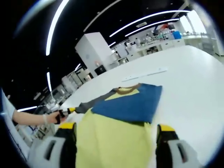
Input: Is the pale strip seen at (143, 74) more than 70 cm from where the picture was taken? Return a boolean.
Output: False
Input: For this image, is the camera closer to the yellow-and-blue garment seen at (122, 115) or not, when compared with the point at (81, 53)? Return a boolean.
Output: True
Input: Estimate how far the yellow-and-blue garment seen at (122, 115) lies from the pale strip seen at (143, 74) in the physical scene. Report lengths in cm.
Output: 29.5 cm.
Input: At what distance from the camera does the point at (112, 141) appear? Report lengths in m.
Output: 0.155 m.
